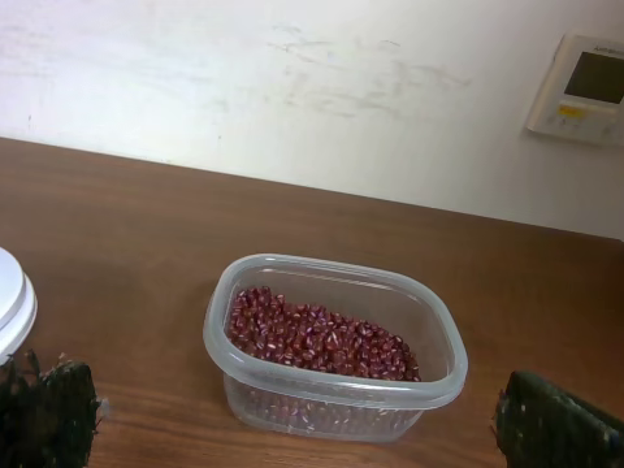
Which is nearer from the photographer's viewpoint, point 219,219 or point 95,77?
point 219,219

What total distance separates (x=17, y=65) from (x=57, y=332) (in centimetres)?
42.6

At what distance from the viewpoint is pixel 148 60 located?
542 millimetres

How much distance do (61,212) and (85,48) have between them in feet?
0.768

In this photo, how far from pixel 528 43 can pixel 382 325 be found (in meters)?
0.426

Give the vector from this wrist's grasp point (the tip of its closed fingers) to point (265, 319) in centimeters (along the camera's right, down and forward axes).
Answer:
(-2.9, 2.3, 18.9)

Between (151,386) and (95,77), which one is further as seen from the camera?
(95,77)

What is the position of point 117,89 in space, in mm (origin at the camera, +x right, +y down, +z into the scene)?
(-262, -195, 559)

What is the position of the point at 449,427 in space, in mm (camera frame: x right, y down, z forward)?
(98, 138, 303)

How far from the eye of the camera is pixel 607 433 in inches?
2.58

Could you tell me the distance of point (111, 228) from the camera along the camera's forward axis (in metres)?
0.440

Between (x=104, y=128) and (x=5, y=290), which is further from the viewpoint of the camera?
(x=104, y=128)

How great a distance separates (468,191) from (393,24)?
0.262m

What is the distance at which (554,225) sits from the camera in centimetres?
65.9

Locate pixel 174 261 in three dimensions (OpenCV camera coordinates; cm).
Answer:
(-13.4, 2.7, 40.9)

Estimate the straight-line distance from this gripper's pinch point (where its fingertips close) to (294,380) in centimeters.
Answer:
13.5

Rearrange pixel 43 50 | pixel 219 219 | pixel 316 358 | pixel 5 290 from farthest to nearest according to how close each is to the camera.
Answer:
pixel 43 50 > pixel 219 219 > pixel 5 290 > pixel 316 358

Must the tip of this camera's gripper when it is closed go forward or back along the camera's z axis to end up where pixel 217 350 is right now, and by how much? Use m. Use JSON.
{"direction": "forward", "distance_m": 0.134}

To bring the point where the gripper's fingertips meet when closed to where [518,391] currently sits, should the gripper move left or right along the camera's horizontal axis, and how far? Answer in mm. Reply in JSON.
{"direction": "right", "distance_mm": 46}

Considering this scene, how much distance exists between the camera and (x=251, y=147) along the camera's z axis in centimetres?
60.0

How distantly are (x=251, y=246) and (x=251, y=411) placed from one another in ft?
0.730

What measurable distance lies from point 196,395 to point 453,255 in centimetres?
36.2

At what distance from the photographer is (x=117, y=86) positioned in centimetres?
55.7

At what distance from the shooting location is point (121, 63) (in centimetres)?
54.3

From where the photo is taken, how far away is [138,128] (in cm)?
58.5

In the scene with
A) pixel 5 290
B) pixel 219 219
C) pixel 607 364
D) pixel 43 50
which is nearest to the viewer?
pixel 5 290

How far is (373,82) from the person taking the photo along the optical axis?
555 millimetres
